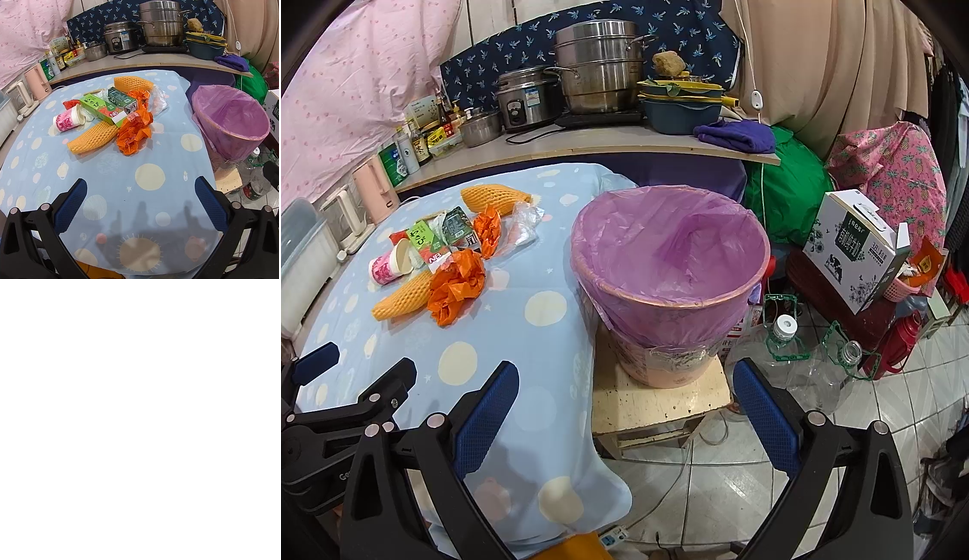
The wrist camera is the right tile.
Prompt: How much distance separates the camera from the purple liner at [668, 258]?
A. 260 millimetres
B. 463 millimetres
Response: B

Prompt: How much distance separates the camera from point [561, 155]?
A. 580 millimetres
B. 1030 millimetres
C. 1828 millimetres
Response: A

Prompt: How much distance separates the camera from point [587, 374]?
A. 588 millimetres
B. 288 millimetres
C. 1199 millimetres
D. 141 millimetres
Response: B

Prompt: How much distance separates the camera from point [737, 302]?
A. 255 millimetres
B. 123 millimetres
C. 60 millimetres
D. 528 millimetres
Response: A

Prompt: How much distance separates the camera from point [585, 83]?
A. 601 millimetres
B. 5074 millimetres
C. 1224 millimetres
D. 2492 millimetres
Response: A

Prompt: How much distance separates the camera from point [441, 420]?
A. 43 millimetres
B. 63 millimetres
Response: B

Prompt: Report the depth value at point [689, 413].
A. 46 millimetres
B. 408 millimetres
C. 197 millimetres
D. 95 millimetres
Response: B

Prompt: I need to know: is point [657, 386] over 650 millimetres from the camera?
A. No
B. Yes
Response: A

